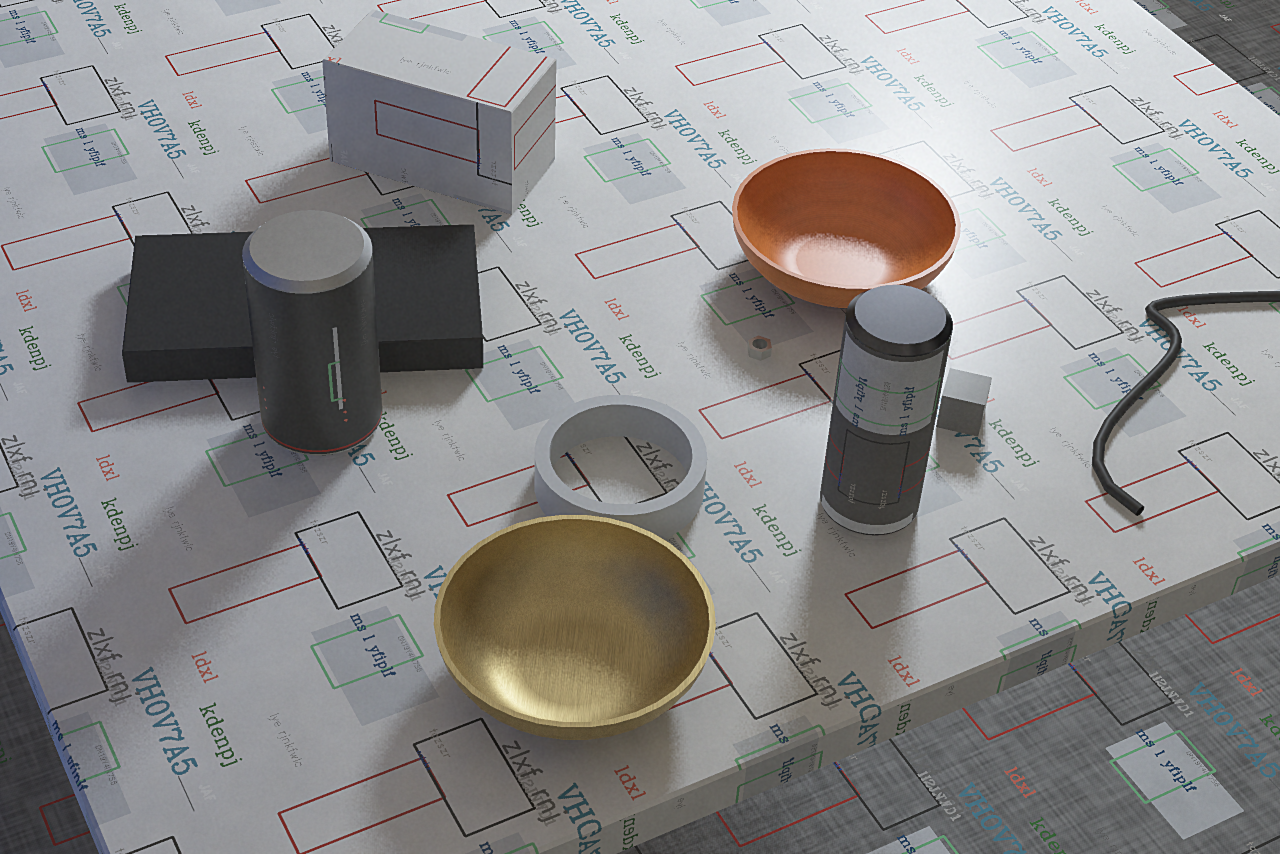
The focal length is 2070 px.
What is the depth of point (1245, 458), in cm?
114.6
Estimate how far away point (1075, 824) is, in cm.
200.4
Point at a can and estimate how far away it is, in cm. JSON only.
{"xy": [314, 331], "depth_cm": 105.3}
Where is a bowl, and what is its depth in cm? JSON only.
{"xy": [574, 626], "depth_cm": 103.2}
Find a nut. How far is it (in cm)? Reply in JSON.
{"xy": [759, 344], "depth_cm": 119.6}
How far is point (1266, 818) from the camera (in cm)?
201.8
